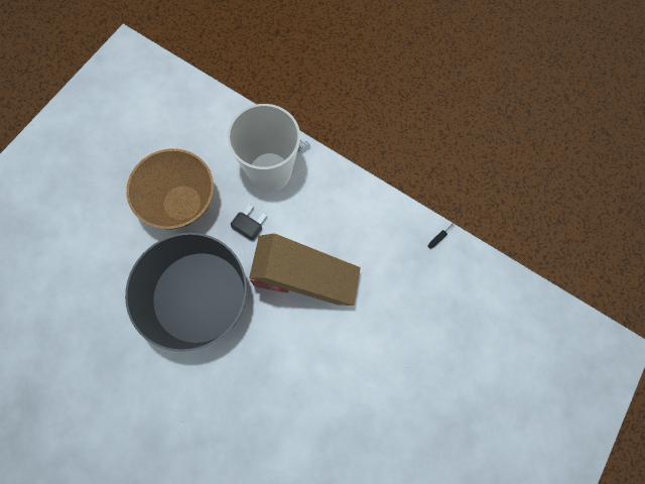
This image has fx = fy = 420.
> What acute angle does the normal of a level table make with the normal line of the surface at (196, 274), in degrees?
0 degrees
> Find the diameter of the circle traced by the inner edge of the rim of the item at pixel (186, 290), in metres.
0.13 m
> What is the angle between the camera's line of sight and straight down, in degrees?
15 degrees
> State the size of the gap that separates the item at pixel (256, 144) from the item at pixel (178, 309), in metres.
0.09 m
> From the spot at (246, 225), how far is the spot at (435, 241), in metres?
0.25 m
